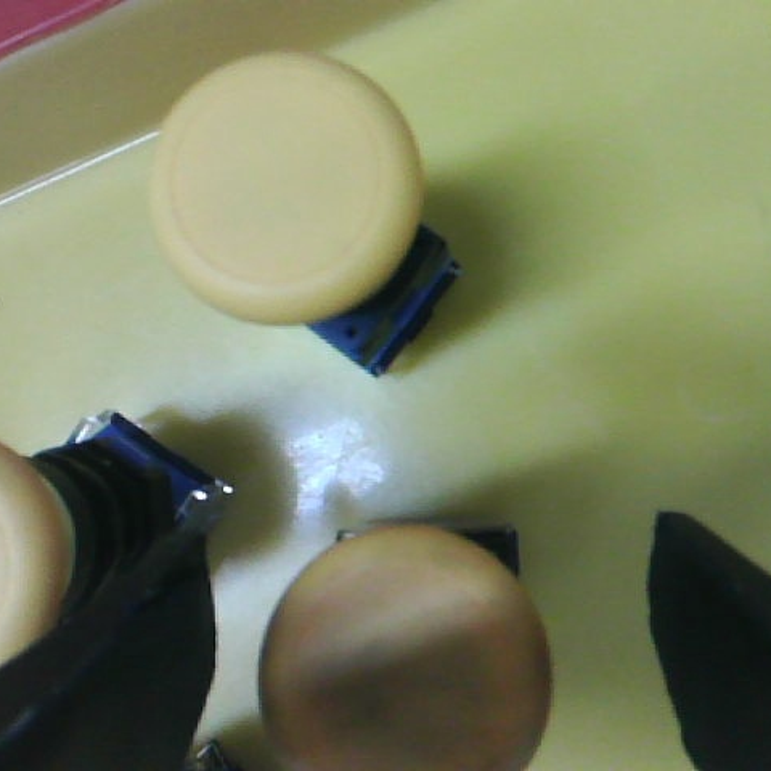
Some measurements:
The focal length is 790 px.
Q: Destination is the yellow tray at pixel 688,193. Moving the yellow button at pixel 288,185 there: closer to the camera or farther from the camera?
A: Farther.
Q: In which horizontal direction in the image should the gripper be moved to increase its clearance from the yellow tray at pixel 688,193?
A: Left.
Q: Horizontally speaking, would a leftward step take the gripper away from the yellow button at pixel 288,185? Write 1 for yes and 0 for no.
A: 0
